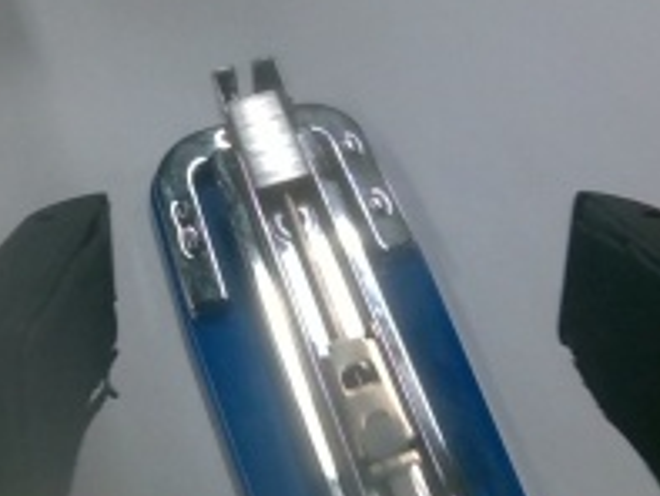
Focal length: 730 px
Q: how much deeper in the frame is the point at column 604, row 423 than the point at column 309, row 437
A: Depth difference is 0.9 in.
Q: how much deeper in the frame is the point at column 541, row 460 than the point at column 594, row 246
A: Depth difference is 2.6 in.
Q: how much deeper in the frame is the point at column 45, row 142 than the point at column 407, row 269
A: Depth difference is 1.2 in.
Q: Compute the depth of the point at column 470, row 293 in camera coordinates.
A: The camera is 7.0 in from the point at column 470, row 293.
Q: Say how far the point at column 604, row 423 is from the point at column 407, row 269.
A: Somewhere around 2.1 in.
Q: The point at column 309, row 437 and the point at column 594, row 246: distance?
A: That's roughly 2.7 in.
